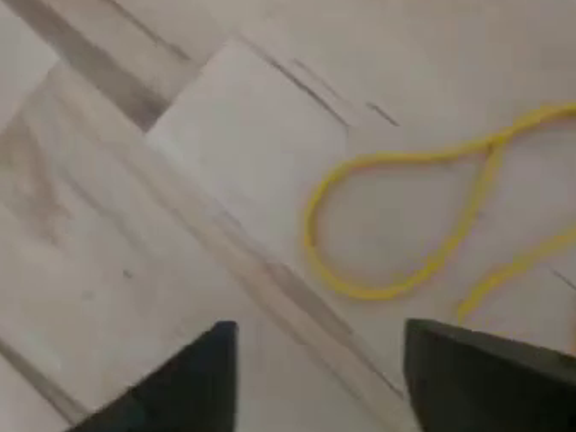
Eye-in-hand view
At what distance from the camera does the surface at <346, 147> appear?
13.4cm.
How far apart are the surface at <346, 147> and the surface at <484, 115> in real space, point to point?
3.2cm.
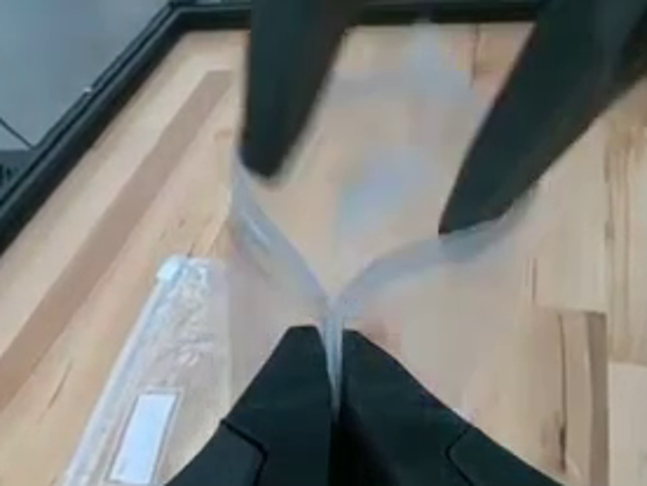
At what distance from the camera does the surface at <195, 245> appear?
46.2cm.
How far apart are the surface at <155, 193> and the surface at <195, 245> in real space, point to point?
7.1cm.
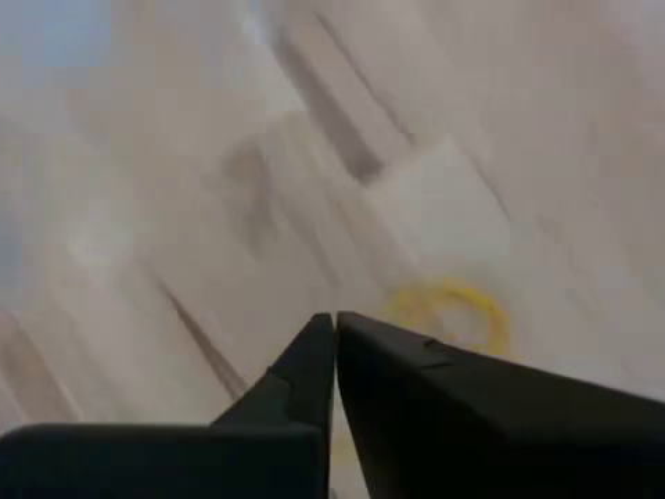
At what distance from the camera does the surface at <262, 315> appear?
13.8cm.
How far apart are the surface at <520, 282> and the surface at <150, 97> in real space, point to point?
12.6cm.
